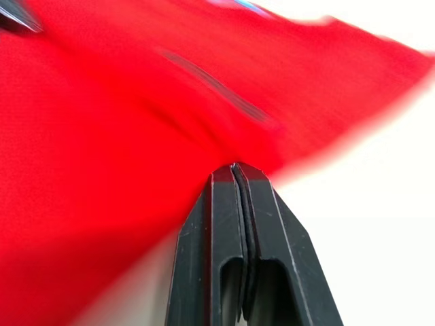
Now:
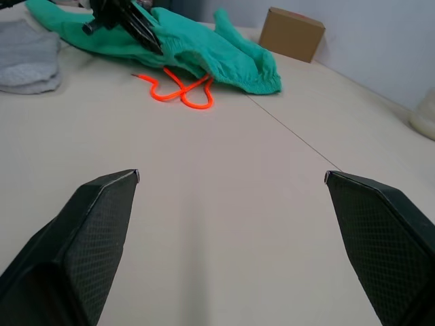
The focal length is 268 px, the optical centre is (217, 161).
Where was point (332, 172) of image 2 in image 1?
on the gripper
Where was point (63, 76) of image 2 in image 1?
out of view
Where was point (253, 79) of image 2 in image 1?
out of view
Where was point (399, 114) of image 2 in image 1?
out of view
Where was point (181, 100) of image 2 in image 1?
out of view
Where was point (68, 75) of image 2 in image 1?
out of view
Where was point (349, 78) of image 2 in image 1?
out of view
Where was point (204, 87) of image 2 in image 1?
out of view
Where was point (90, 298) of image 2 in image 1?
on the gripper
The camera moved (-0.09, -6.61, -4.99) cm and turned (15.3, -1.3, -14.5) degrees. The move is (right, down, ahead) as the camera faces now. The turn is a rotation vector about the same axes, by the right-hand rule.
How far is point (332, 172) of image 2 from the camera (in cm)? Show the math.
In image 1: it moves with the camera, so can't triangulate
Depth by eye ≈ 9.7 cm
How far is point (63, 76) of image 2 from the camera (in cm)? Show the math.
In image 1: out of view, so can't triangulate
Depth by eye ≈ 34.2 cm
